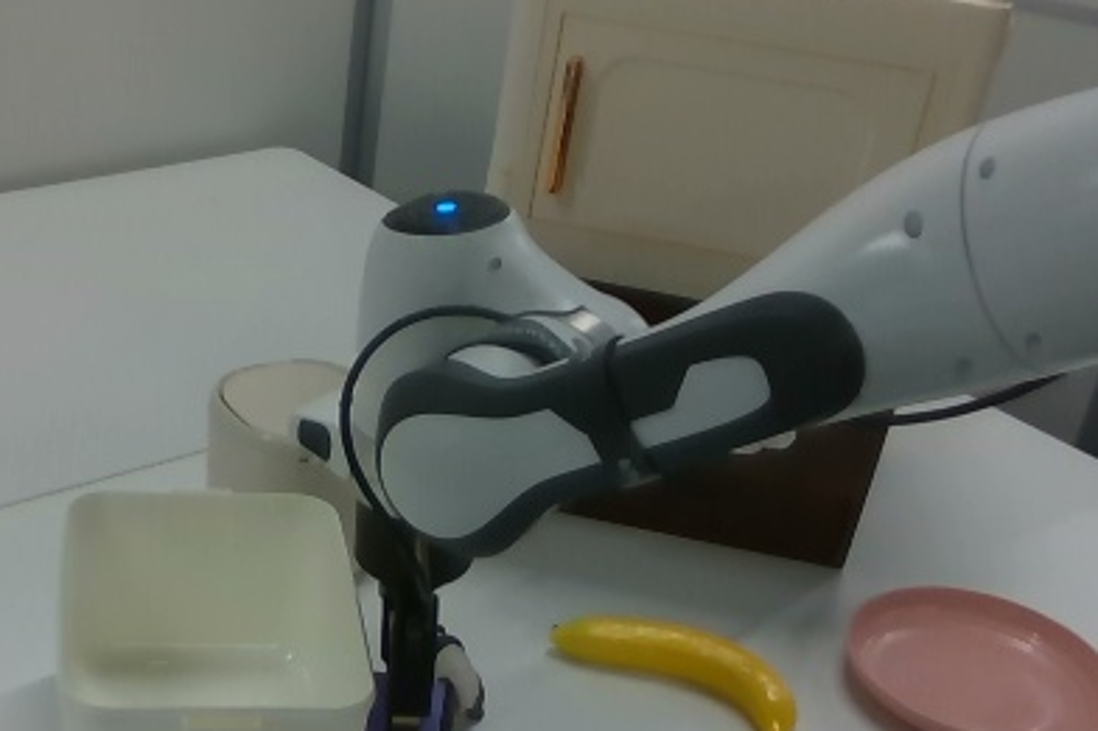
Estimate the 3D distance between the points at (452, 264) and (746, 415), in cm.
21.2
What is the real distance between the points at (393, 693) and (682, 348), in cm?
34.9
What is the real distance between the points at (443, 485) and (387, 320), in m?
0.134
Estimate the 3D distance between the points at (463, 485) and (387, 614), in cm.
24.2
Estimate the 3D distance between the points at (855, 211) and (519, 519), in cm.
20.9
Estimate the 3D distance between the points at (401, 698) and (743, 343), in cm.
38.0
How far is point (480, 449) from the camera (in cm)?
81.0
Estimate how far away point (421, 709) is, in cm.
103.1
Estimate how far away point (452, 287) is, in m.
0.896
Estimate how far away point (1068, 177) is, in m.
0.655
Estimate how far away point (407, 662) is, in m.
1.012
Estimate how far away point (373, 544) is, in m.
1.015
